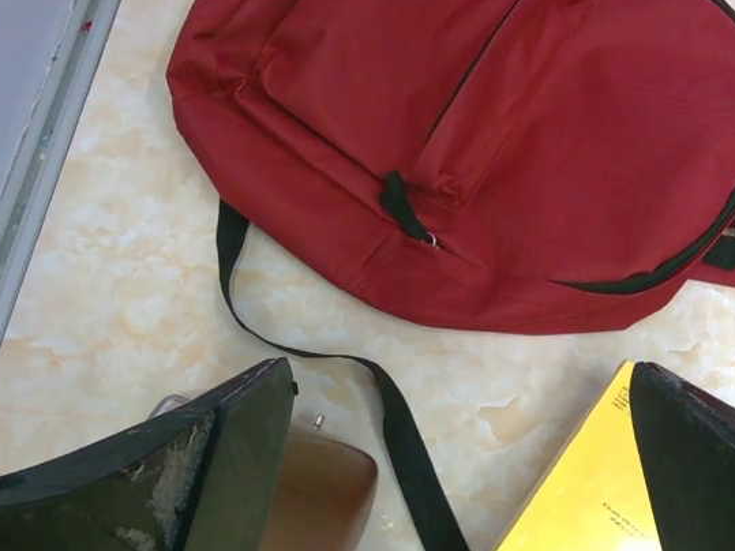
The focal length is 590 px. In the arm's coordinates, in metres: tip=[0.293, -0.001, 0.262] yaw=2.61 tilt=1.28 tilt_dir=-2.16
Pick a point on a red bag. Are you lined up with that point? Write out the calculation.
Red bag: at (483, 123)
Going straight down, the gripper lands at: (394, 482)
Error right in the image ≈ 0.051 m
Error up in the image ≈ 0.246 m
Image right, in the arm's axes = (cos(yaw), sin(yaw)) = (cos(2.61), sin(2.61)) = (-0.862, 0.507)
Image up, in the arm's axes = (-sin(yaw), cos(yaw)) = (-0.507, -0.862)
Move = error right * image right + error up * image up = 0.051 * (-0.862, 0.507) + 0.246 * (-0.507, -0.862) = (-0.169, -0.186) m
Goal = tip + move = (0.293, -0.001) + (-0.169, -0.186) = (0.124, -0.187) m
Distance to move = sqrt((-0.169)^2 + (-0.186)^2) = 0.251 m
Lined up (within 0.02 m)? 0.251 >= 0.02, so no
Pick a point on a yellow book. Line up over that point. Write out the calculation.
Yellow book: at (565, 547)
Going straight down, the gripper lands at: (394, 482)
Error right in the image ≈ 0.094 m
Error up in the image ≈ -0.039 m
Image right, in the arm's axes = (cos(yaw), sin(yaw)) = (cos(2.61), sin(2.61)) = (-0.862, 0.507)
Image up, in the arm's axes = (-sin(yaw), cos(yaw)) = (-0.507, -0.862)
Move = error right * image right + error up * image up = 0.094 * (-0.862, 0.507) + (-0.039) * (-0.507, -0.862) = (-0.061, 0.081) m
Goal = tip + move = (0.293, -0.001) + (-0.061, 0.081) = (0.232, 0.080) m
Distance to move = sqrt((-0.061)^2 + 0.081^2) = 0.101 m
Lined up already (within 0.02 m)? 0.101 >= 0.02, so no
